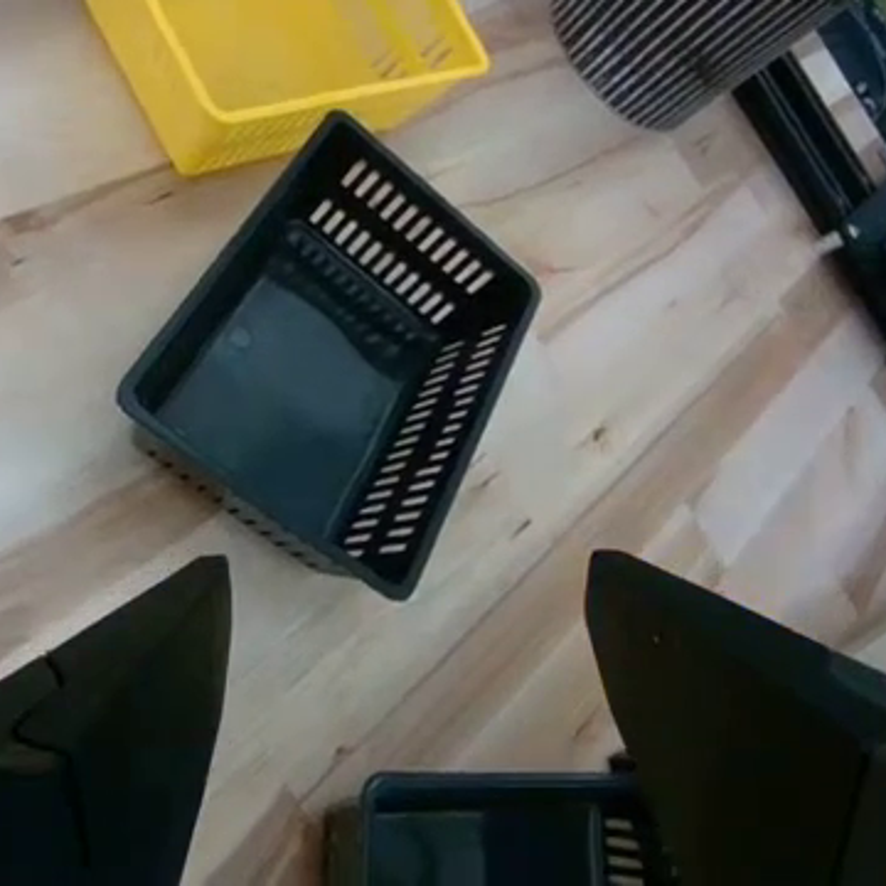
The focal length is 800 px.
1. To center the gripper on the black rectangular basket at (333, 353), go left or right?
left
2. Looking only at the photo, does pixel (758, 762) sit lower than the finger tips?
yes
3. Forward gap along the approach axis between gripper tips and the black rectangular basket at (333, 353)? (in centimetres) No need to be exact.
about 24 centimetres
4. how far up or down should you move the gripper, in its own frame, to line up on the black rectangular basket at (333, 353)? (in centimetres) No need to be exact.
down: 2 centimetres
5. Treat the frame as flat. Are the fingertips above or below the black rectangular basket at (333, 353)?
below
